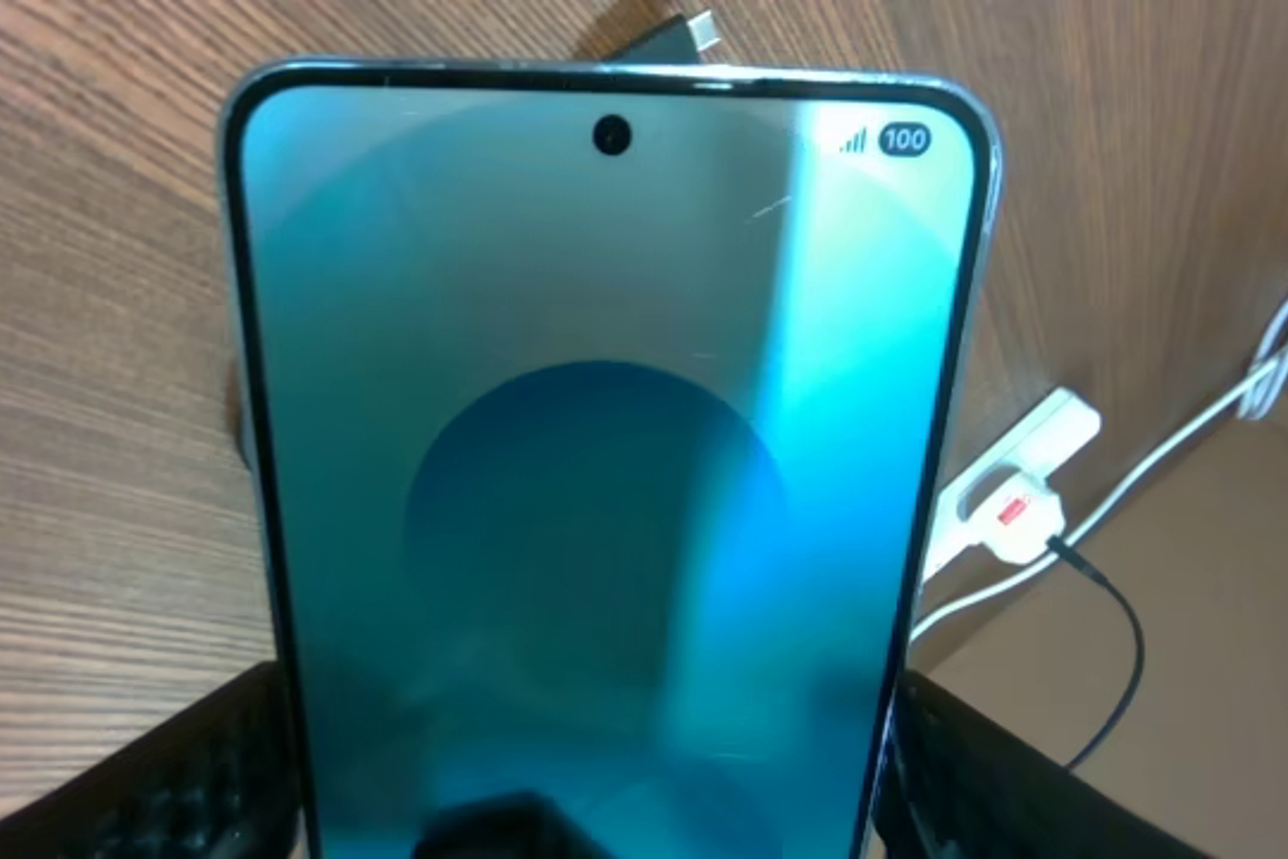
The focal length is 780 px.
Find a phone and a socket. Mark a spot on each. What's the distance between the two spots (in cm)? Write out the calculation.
Phone: pixel (609, 273), depth ≈ 7.0 cm
Socket: pixel (1055, 430), depth ≈ 47.1 cm
Gap across the image ≈ 28.2 cm
Depth gap = 47.1 - 7.0 = 40.1 cm
Straight-line distance = sqrt(gap across the image^2 + depth gap^2) = sqrt(28.2^2 + 40.1^2) = 49.0 cm
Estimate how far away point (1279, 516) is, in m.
0.697
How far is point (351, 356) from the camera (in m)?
0.072
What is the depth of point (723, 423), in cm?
7.6
